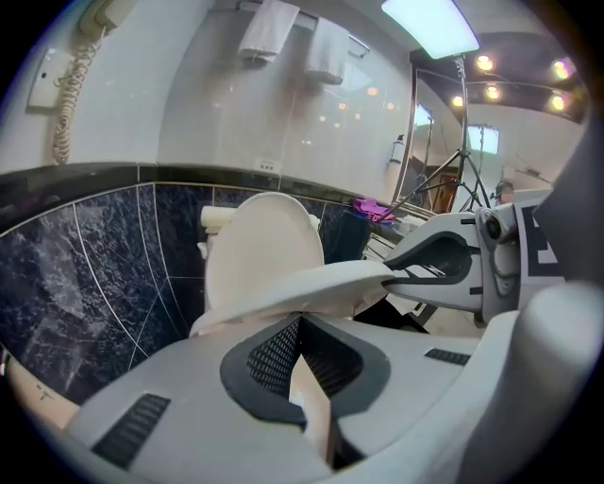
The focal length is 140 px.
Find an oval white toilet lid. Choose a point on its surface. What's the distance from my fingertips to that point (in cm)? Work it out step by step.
Where the fingertips would meet: pixel (308, 305), depth ≈ 11.0 cm
Oval white toilet lid: pixel (269, 241), depth ≈ 39.1 cm
Ahead = object depth - fingertip depth = 39.1 - 11.0 = 28.1 cm
Right of the fingertips ≈ -9.0 cm
Down from the fingertips ≈ -4.9 cm
Distance = √(ahead² + right² + down²) = √(28.1² + (-9.0)² + (-4.9)²) = 29.9 cm
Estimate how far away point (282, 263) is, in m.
0.417
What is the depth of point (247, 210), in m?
0.346
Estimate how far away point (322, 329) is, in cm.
7.9
